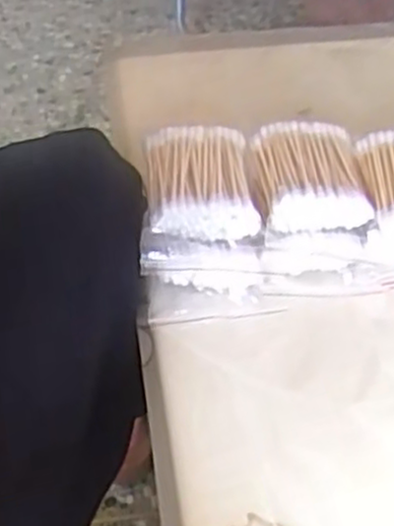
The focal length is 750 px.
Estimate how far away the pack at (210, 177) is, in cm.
43.6
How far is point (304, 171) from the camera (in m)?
0.433
